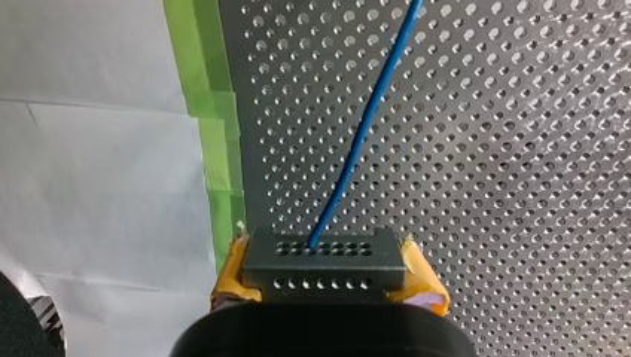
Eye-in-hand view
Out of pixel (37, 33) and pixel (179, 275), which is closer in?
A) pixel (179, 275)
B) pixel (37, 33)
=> B
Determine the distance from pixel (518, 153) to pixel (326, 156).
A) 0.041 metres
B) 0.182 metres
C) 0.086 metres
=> B
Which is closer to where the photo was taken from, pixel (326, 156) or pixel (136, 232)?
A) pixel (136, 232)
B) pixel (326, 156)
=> B
